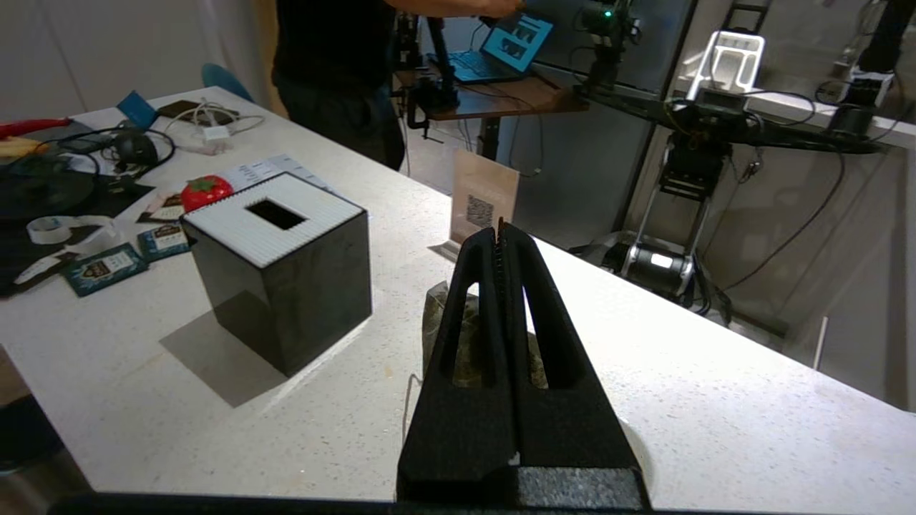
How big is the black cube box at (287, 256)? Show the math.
Physical size ≈ 20.5 cm
Endpoints: (257, 183), (326, 348)
Size in pixels = √((326 − 257)² + (348 − 183)²) = 179 px
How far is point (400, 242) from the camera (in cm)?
71.7
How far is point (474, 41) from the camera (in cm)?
178.4
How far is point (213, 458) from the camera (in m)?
0.43
